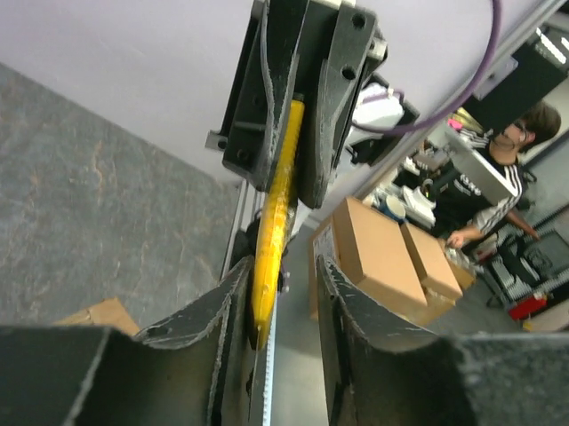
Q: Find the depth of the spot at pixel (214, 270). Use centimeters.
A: roughly 70.2 cm
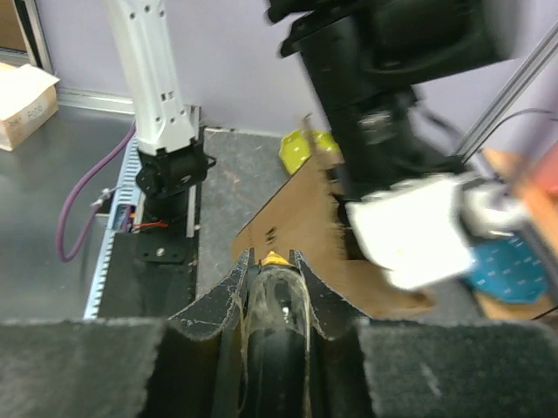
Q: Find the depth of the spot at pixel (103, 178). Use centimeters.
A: roughly 57.0 cm
